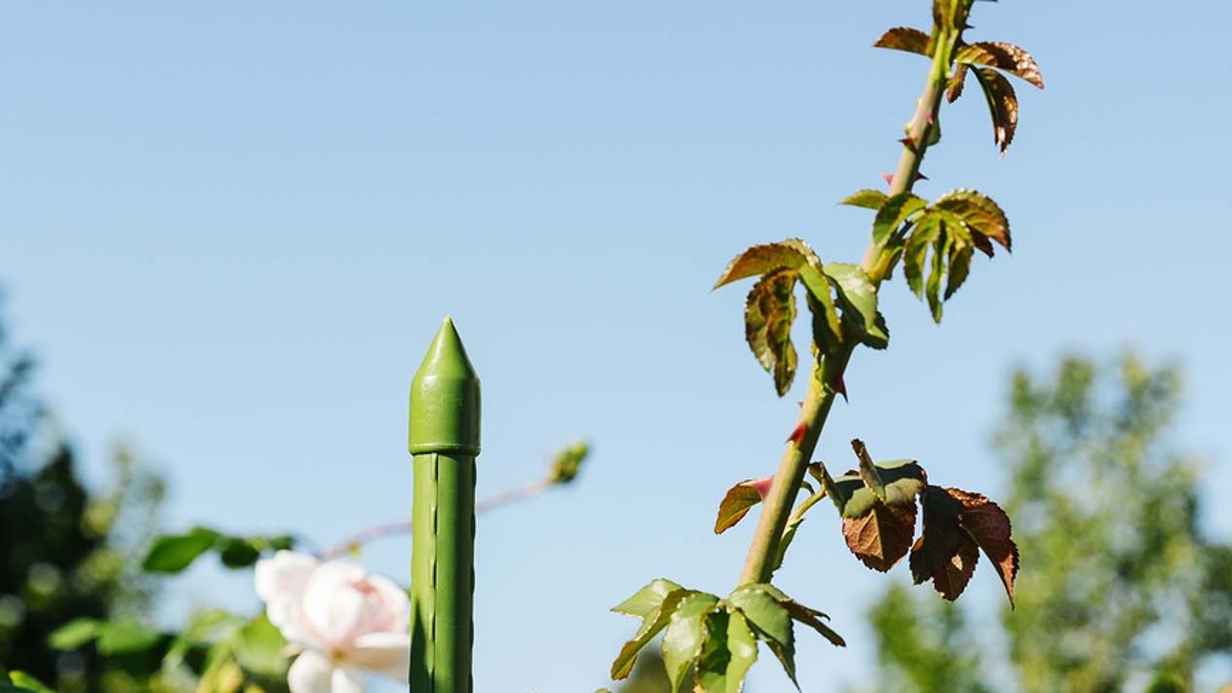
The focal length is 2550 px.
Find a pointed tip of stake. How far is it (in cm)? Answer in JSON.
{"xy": [444, 399], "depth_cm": 63.0}
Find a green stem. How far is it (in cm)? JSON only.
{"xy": [764, 535], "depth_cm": 56.1}
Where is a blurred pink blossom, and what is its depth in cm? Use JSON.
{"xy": [333, 626], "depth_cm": 79.8}
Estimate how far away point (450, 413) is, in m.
0.629
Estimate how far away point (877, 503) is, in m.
0.558
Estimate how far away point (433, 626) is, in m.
0.613
